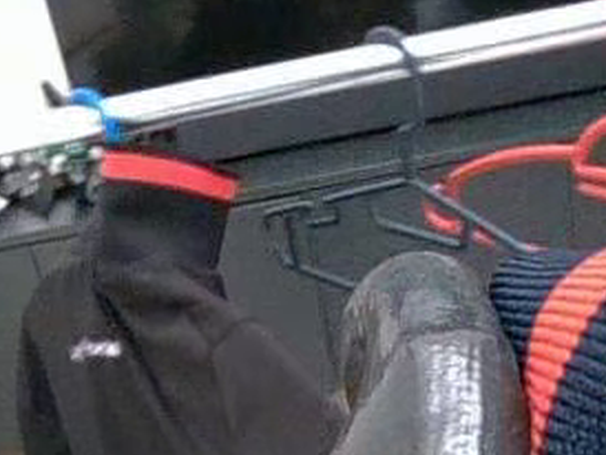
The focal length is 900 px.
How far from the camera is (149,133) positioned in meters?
0.503

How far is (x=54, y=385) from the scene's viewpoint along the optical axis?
609 millimetres

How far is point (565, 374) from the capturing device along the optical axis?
0.063 meters

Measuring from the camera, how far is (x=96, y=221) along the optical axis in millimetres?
520

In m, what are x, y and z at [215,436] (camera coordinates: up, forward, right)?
(-0.116, 0.494, -0.048)

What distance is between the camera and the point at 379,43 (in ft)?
1.644

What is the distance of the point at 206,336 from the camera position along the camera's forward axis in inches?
18.83

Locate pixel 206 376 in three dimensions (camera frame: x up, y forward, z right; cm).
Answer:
(-8.1, 48.5, -5.2)

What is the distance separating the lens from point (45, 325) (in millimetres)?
598

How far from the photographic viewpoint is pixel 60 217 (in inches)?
48.01

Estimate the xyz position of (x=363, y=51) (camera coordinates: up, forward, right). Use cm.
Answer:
(9.6, 49.8, 3.4)

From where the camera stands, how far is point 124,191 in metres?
0.503
